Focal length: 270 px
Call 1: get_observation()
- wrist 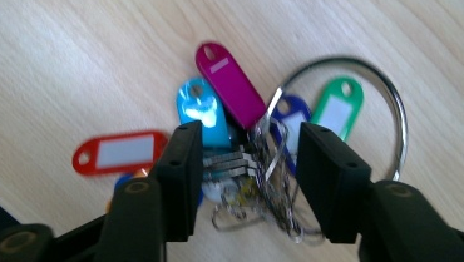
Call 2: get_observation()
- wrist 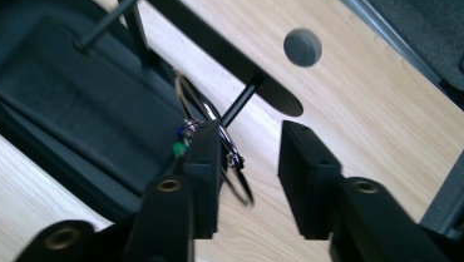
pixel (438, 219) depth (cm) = 106.8
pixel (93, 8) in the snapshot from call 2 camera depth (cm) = 29.8
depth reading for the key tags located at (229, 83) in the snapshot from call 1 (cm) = 12.6
